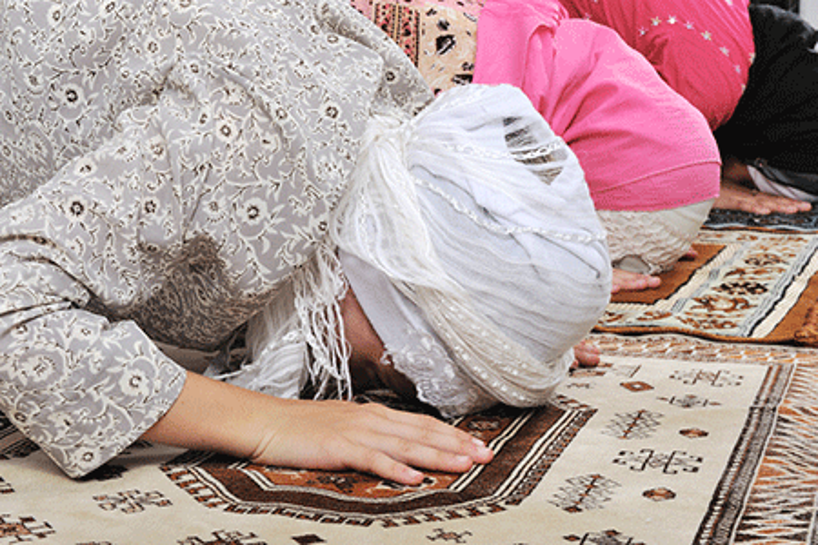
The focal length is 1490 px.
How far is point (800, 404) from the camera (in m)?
1.134
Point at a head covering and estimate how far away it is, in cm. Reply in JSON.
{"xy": [473, 249], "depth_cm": 106.7}
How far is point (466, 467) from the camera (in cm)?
101.6
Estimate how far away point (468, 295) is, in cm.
106.8
